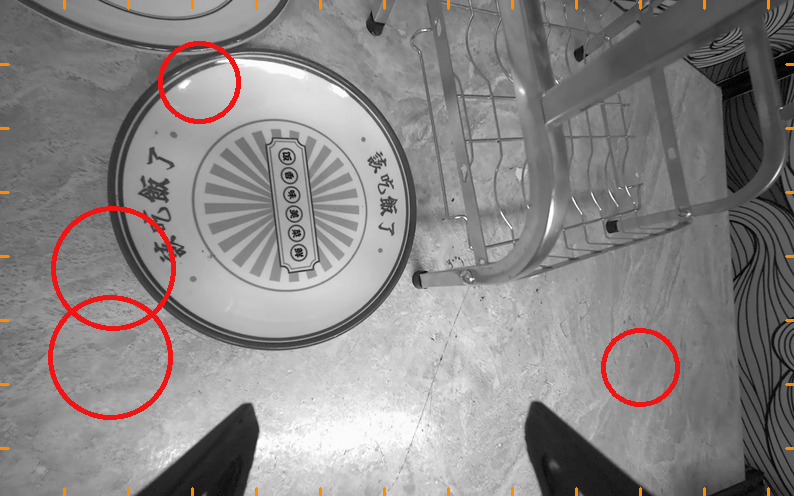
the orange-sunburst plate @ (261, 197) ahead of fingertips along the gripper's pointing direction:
144 millimeters.
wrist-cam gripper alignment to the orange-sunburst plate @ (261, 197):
Left by 95 millimeters, up by 31 millimeters.
